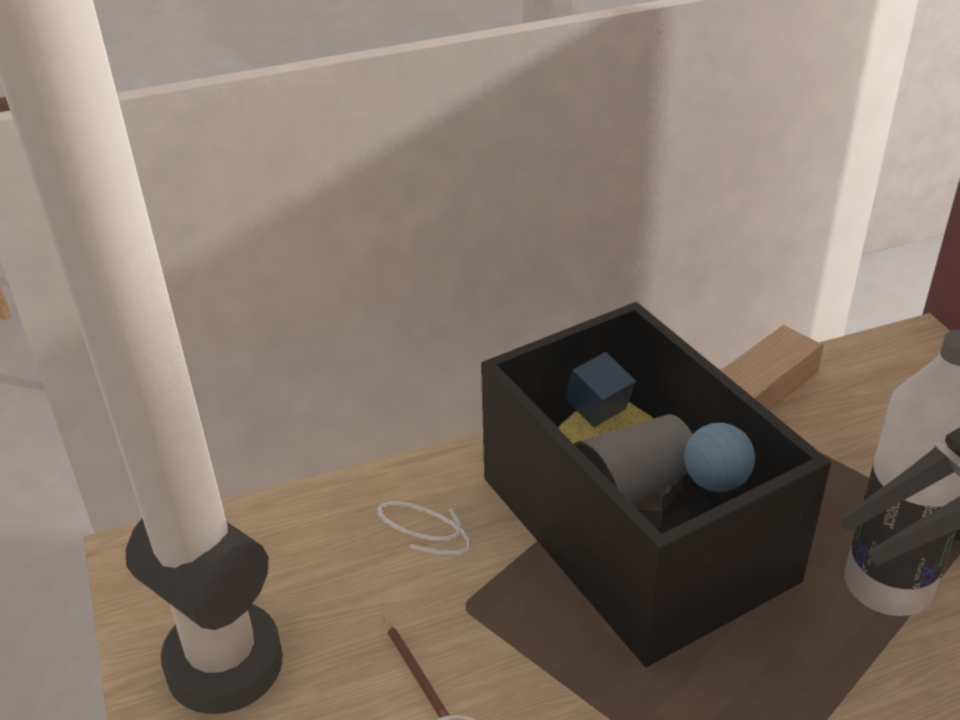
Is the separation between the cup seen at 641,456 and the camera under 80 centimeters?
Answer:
no
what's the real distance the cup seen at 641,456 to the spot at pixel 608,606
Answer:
15.1 centimeters
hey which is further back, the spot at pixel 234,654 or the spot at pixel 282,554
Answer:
the spot at pixel 282,554
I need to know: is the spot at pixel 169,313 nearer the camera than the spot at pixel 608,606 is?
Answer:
yes
